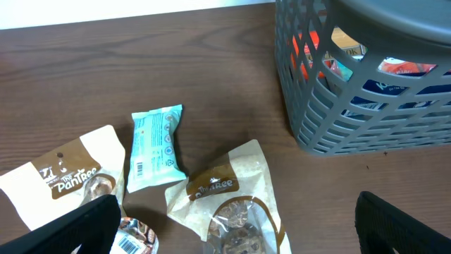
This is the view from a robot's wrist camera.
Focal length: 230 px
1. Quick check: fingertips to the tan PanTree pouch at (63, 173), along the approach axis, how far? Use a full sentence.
The remaining forward travel before the fingers are even with the tan PanTree pouch at (63, 173) is 18.2 cm.
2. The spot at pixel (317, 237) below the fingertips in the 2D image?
Yes.
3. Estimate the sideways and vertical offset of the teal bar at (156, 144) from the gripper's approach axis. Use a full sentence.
To line the gripper up with the teal bar at (156, 144) in its own frame, it should move 10.4 cm to the left and 9.8 cm down.
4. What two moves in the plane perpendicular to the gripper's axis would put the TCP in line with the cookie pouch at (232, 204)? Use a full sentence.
The in-plane displacement from the gripper axis to the cookie pouch at (232, 204) amounts to 0.8 cm to the right and 13.8 cm down.
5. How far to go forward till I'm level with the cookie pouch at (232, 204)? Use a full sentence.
The axial distance from the jaws to the cookie pouch at (232, 204) is 14.1 cm.
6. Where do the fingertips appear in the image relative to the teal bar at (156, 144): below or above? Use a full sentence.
The fingertips appear below the teal bar at (156, 144) in the image.
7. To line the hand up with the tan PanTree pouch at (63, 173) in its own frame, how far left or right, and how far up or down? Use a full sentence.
The sideways and vertical offset from the gripper's axis to the tan PanTree pouch at (63, 173) is 22.5 cm to the left and 12.2 cm down.
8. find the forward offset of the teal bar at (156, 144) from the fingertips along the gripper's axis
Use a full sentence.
Depth-wise, along the approach, the teal bar at (156, 144) lies in front of the fingers by 22.0 cm.
